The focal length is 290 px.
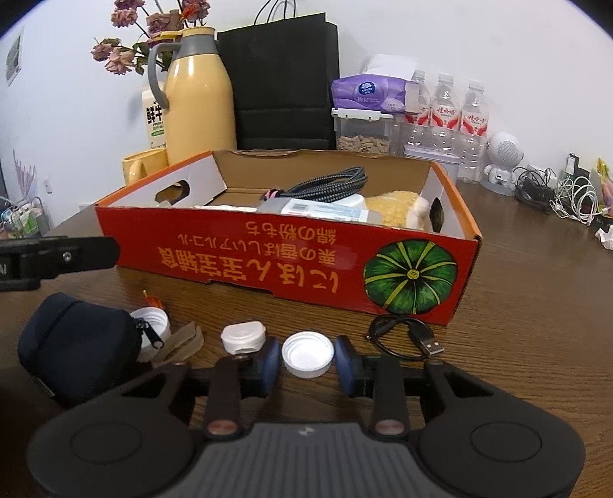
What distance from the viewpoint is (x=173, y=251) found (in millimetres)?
216

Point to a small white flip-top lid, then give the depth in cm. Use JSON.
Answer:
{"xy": [243, 337], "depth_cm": 16.4}

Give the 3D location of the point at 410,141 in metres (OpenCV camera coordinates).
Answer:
(0.208, -0.275, 0.505)

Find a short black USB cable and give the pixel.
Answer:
(410, 339)

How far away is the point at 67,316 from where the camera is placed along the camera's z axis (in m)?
0.136

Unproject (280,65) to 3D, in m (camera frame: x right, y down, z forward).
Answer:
(-0.053, -0.410, 0.440)

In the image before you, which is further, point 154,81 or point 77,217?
point 77,217

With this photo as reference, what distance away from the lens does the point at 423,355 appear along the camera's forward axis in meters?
0.167

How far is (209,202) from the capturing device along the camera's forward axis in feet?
1.286

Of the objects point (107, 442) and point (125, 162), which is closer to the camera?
point (107, 442)

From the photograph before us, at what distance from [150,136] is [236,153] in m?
0.313

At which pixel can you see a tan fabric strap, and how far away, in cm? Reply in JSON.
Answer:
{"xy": [180, 344], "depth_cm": 17.1}

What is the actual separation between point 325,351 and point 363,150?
17.28 inches

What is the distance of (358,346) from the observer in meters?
0.177

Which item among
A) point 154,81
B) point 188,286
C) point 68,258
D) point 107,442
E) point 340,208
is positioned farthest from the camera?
point 154,81

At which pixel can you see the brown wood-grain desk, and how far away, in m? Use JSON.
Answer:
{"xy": [528, 306], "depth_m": 0.199}

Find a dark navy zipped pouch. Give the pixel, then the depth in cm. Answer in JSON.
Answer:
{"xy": [72, 344], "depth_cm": 12.1}

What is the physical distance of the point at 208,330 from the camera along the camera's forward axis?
189 millimetres

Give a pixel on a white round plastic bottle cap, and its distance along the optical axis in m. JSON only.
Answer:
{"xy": [308, 359], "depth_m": 0.127}

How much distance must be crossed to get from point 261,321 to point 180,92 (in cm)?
43.1

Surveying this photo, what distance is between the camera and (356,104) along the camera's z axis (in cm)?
42.6

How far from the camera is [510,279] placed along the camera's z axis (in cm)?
23.3

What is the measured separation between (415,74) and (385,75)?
60mm
